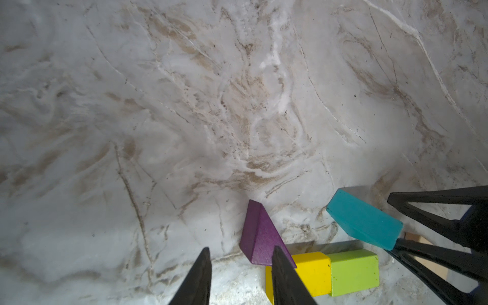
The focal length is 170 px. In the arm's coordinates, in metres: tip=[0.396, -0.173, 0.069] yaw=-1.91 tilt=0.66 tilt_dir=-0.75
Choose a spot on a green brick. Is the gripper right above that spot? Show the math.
Green brick: pixel (354, 270)
Where the gripper would land: (222, 228)
Gap right in the image ~ 0.128 m
Gap up in the image ~ -0.043 m
Image right, in the arm's axes = (cos(yaw), sin(yaw)) = (cos(-1.91), sin(-1.91)) = (-0.333, -0.943)
Image up, in the arm's axes = (-sin(yaw), cos(yaw)) = (0.943, -0.333)
Move = gap right * image right + gap up * image up = 0.128 * (-0.333, -0.943) + (-0.043) * (0.943, -0.333) = (-0.083, -0.106) m
Goal = tip + move = (0.396, -0.173) + (-0.083, -0.106) = (0.313, -0.279) m
Length of the move = sqrt((-0.083)**2 + (-0.106)**2) = 0.135 m
Lined up (within 0.02 m)? 0.135 >= 0.02, so no
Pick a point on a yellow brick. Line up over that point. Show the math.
Yellow brick: pixel (312, 263)
Where the gripper would land: (222, 228)
Gap right in the image ~ 0.079 m
Gap up in the image ~ -0.032 m
Image right, in the arm's axes = (cos(yaw), sin(yaw)) = (cos(-1.91), sin(-1.91)) = (-0.333, -0.943)
Image up, in the arm's axes = (-sin(yaw), cos(yaw)) = (0.943, -0.333)
Move = gap right * image right + gap up * image up = 0.079 * (-0.333, -0.943) + (-0.032) * (0.943, -0.333) = (-0.056, -0.064) m
Goal = tip + move = (0.396, -0.173) + (-0.056, -0.064) = (0.340, -0.237) m
Length of the move = sqrt((-0.056)**2 + (-0.064)**2) = 0.085 m
Lined up already (within 0.02 m)? 0.085 >= 0.02, so no
